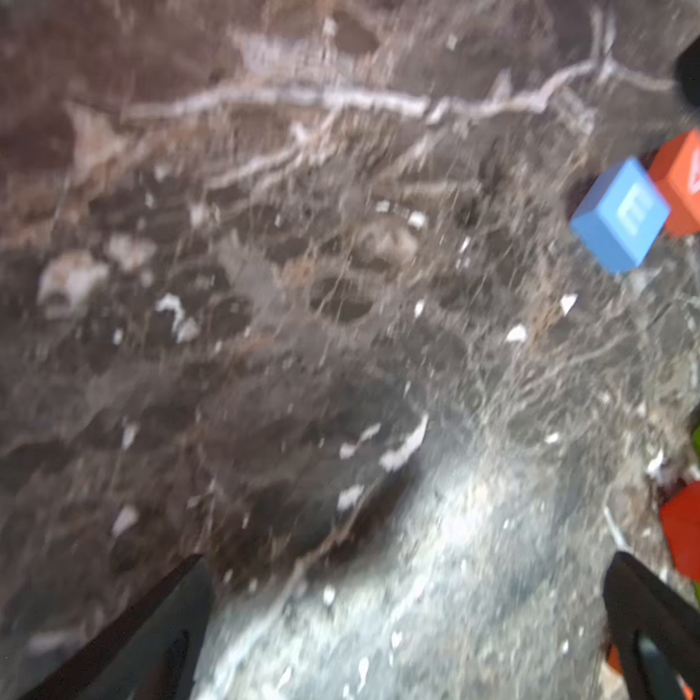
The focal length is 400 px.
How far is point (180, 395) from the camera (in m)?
0.110
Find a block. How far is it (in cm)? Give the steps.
Pixel: (620, 214)
Endpoints: (587, 247), (656, 189)
Span in the image = √((656 - 587)² + (247 - 189)²) = 90 px
True span ≈ 3.5 cm
Distance from the camera = focal length × true span / span in the image = 400 × 3.5 / 90 = 15.6 cm
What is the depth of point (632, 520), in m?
0.166
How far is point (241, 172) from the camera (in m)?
0.119
